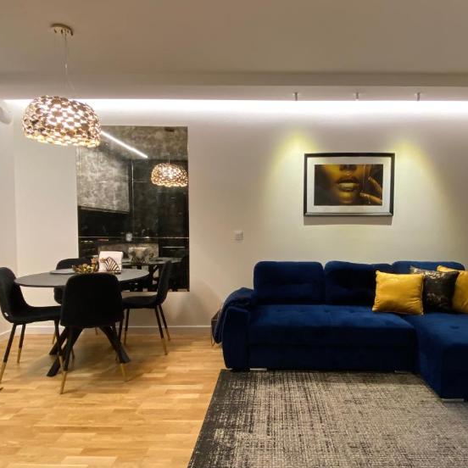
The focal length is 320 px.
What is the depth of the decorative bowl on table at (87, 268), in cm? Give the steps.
Edges: (73, 270), (98, 265)
Real size ≈ 23.3 cm
Size in the image = √((98 - 73)² + (270 - 265)²) = 25 px
Depth = focal length · real size / size in the image = 320 · 23.3 / 25 = 298.2 cm
